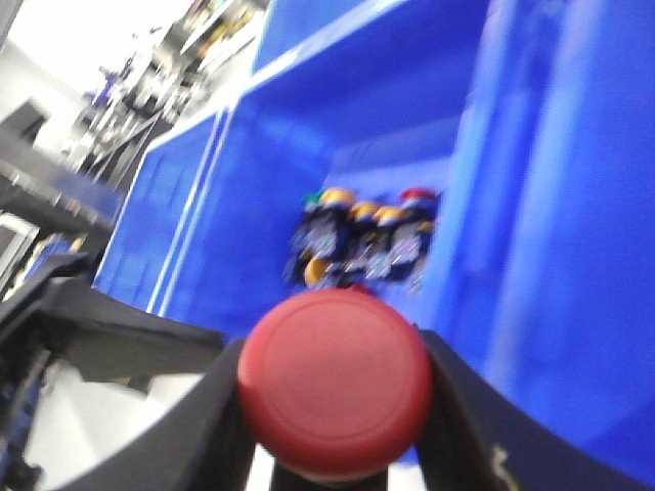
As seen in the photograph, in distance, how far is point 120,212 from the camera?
1.050 meters

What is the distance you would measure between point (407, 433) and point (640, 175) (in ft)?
0.761

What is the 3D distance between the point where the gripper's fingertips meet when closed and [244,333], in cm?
55.1

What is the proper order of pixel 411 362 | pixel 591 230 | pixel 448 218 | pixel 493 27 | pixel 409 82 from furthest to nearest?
pixel 409 82 → pixel 493 27 → pixel 448 218 → pixel 591 230 → pixel 411 362

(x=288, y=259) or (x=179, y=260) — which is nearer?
(x=179, y=260)

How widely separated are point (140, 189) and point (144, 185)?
12 millimetres

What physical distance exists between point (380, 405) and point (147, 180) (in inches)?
40.42

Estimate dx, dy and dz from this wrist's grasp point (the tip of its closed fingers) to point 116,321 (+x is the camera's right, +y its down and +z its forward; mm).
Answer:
(-84, 2, 80)

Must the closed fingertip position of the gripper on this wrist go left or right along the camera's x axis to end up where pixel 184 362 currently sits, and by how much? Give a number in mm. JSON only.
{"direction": "left", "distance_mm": 59}

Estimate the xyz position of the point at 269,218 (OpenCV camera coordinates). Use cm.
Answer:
(-7.2, -2.0, 66.6)

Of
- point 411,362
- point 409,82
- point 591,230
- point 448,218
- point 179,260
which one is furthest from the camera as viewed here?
point 179,260

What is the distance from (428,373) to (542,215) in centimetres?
15.6

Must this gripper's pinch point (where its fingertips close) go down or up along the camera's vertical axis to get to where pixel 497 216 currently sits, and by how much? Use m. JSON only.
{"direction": "up", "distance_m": 0.041}

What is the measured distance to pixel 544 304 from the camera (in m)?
0.217

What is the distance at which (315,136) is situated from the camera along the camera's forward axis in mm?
695

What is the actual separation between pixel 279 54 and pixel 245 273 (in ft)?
0.955

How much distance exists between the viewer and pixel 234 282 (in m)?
0.640

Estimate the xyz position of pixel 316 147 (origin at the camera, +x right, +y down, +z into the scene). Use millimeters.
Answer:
(-11, -120, 704)

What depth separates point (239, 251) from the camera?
64.3 centimetres

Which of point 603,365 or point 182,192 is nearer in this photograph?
point 603,365

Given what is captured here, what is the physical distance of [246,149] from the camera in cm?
64.7

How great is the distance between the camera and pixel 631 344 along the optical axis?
0.832ft

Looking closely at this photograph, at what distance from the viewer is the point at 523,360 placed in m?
0.210

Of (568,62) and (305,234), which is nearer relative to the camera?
(568,62)

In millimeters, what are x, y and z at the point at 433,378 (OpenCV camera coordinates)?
(20, 27, 94)

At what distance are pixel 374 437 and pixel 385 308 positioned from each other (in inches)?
1.01

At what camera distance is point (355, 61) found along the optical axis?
19.63 inches
